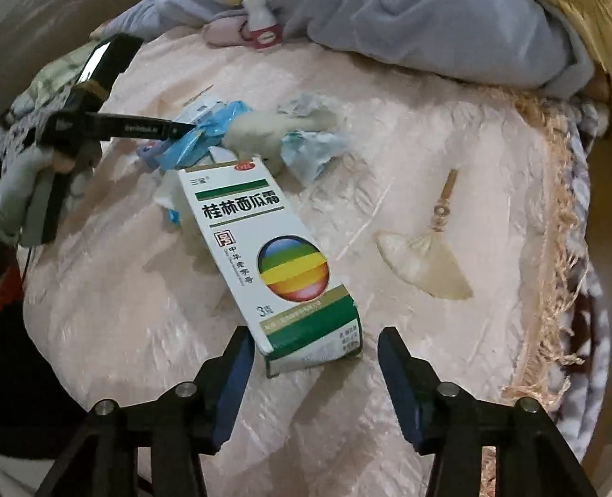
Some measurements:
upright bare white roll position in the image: Not in this picture.
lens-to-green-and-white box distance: 5.3 in.
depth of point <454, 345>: 5.1 in.
